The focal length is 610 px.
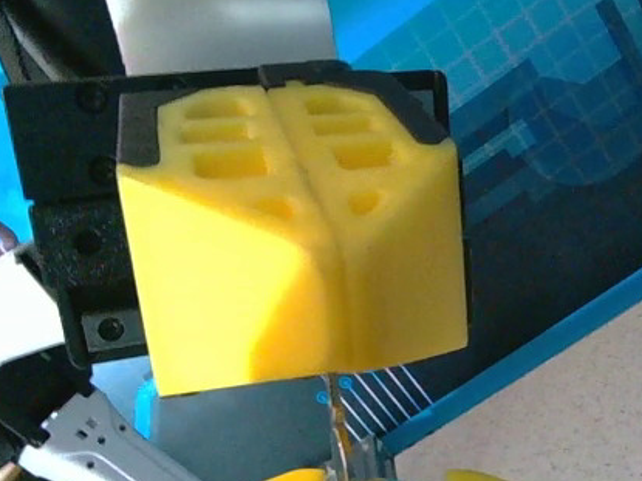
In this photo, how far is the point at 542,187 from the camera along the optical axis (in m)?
0.718

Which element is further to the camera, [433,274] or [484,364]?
[484,364]

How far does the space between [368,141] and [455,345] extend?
3.3cm

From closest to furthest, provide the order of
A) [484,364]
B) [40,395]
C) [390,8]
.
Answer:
[40,395], [390,8], [484,364]

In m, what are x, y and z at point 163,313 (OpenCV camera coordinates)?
(-0.021, 0.010, 0.084)

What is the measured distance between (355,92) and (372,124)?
0.016m

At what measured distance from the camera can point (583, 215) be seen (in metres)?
0.727

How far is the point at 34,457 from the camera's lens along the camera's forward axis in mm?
431

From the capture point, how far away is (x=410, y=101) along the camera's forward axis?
109 millimetres

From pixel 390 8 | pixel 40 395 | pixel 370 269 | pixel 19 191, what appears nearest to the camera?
pixel 370 269

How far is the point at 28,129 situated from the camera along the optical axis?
0.422 ft

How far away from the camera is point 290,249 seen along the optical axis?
0.068 m

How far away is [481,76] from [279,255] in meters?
0.670

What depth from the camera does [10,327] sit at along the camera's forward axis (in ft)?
1.157

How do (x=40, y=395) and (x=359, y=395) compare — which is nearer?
(x=40, y=395)

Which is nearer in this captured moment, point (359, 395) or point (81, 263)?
point (81, 263)

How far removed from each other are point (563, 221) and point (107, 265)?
2.251ft

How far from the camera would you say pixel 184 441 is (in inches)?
31.90

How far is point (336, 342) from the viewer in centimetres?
6.9

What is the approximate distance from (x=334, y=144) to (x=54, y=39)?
0.148m

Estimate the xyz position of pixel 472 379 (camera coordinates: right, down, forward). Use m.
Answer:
(0.202, 0.185, 0.783)

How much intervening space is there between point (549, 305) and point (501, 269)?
8.4 centimetres

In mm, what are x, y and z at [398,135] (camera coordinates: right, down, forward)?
(12, -16, 94)
